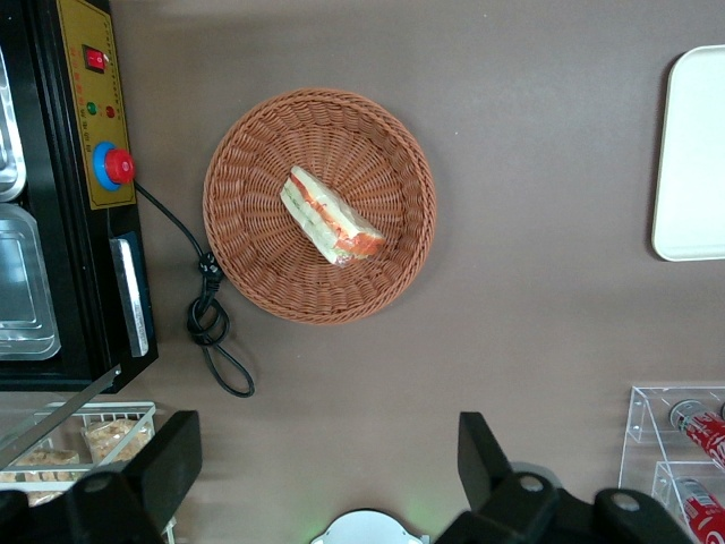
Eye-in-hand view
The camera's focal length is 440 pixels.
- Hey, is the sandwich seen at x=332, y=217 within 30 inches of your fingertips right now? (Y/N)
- Y
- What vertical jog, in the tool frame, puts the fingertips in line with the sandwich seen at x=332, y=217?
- up by 2.5 inches
